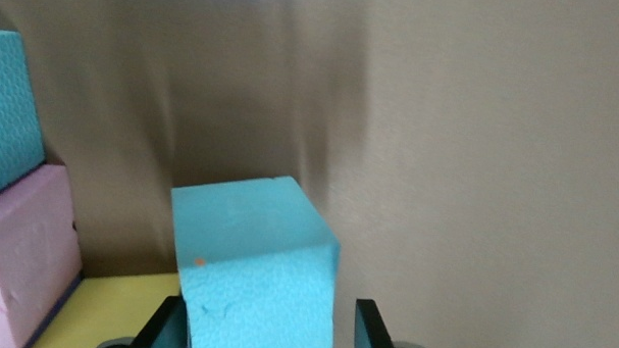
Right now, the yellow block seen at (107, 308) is 90 mm from the gripper tips.
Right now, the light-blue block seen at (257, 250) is 46 mm from the gripper tips.
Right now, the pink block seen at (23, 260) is 108 mm from the gripper tips.
